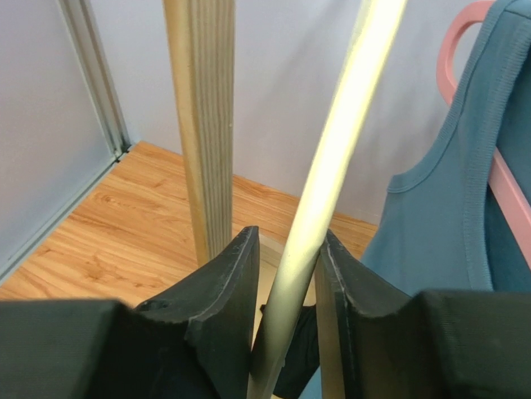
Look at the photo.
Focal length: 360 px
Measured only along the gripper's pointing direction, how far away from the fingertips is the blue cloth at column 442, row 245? 7cm.
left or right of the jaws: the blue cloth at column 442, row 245 Right.
